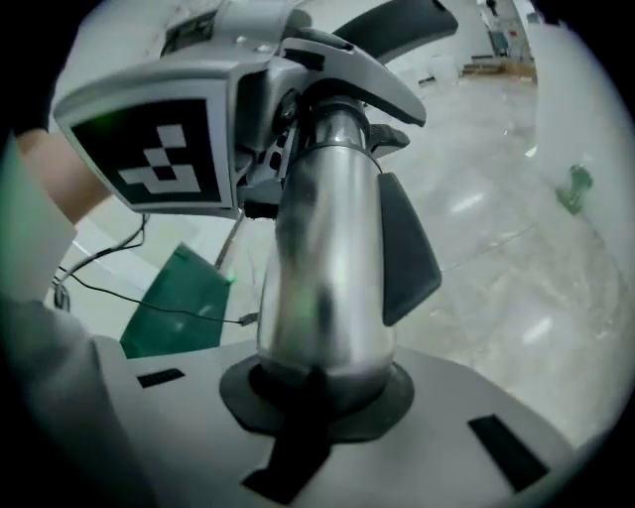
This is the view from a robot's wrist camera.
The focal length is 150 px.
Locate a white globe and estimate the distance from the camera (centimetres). not in frame
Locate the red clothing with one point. red clothing not found
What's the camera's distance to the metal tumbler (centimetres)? 10.4
